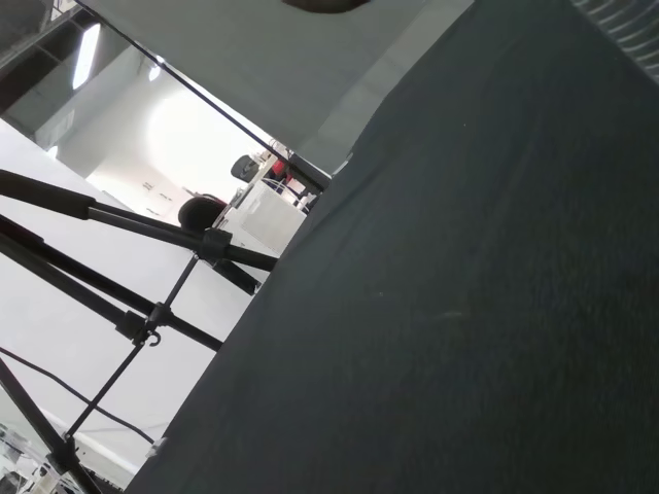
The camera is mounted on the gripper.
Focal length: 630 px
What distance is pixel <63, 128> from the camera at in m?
about 7.30 m
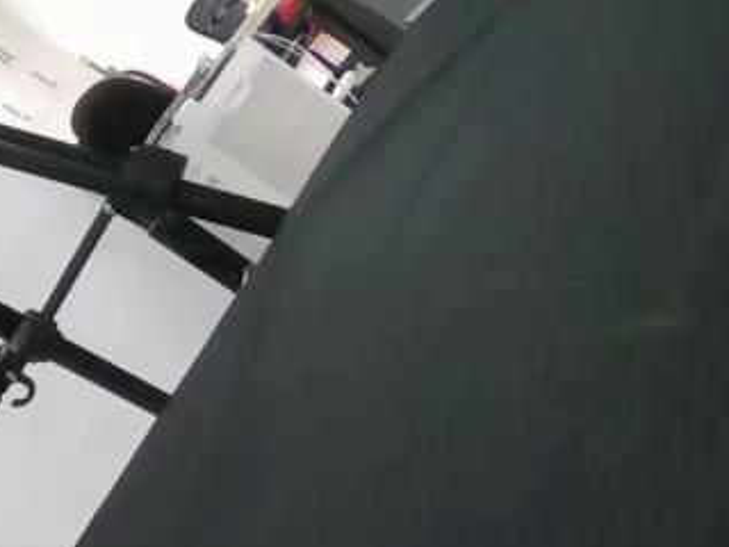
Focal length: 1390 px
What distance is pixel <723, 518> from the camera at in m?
about 0.18 m
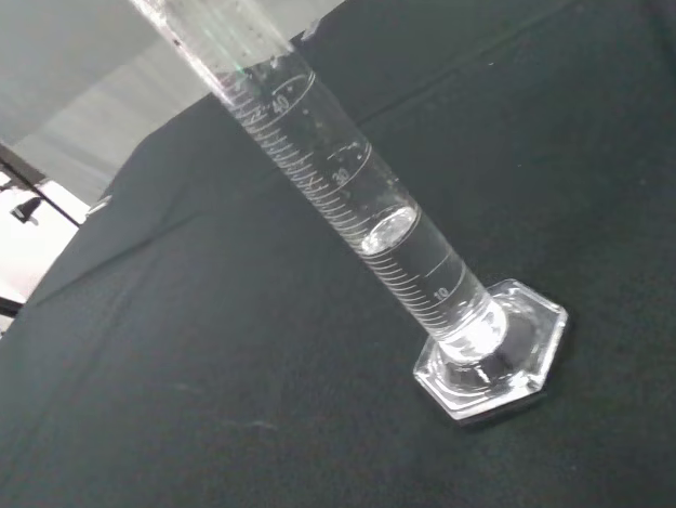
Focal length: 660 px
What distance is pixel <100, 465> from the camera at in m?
about 0.39 m
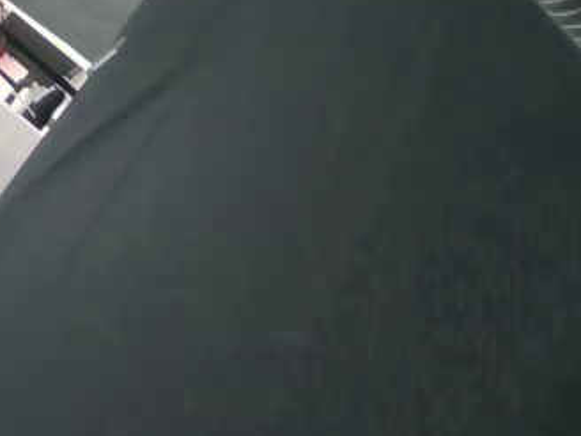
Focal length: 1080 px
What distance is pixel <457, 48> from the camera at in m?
about 0.32 m
